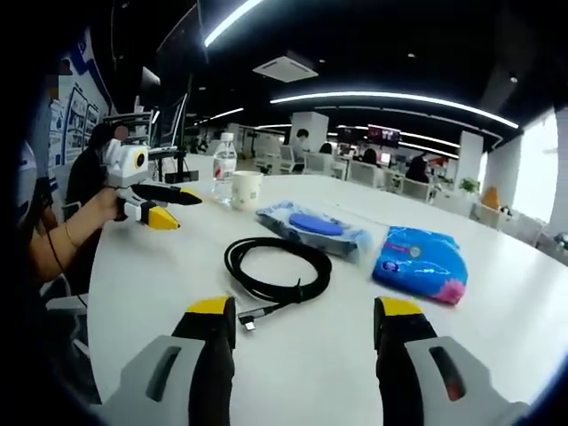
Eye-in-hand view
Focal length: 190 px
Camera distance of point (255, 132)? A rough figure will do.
513 cm

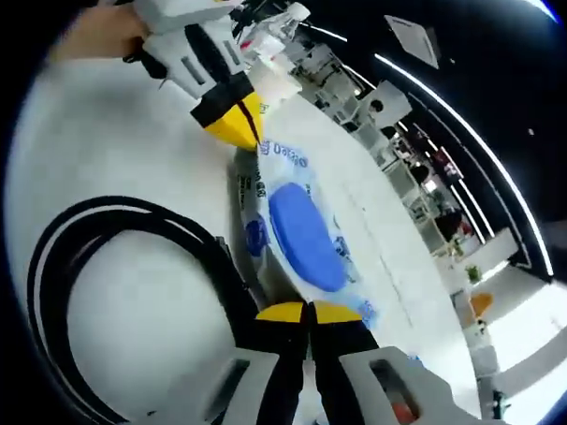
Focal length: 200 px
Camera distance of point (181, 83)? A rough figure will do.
10 cm

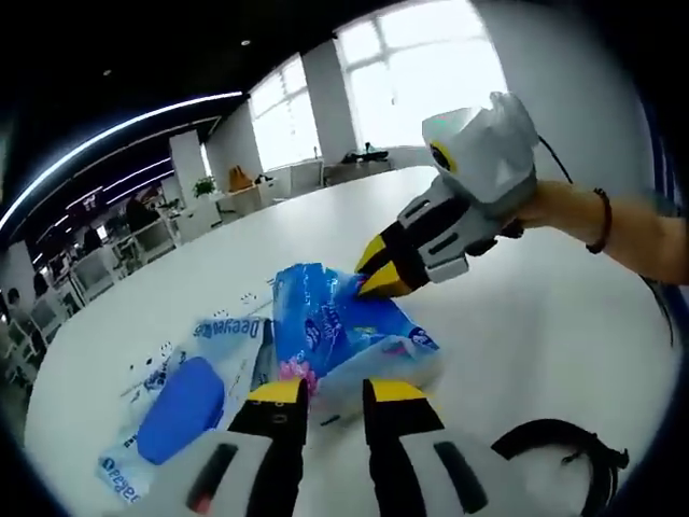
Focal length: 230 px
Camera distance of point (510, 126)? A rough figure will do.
8 cm

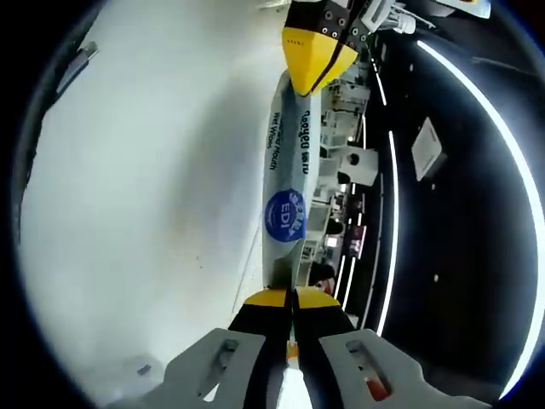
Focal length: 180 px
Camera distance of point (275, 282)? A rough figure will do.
11 cm

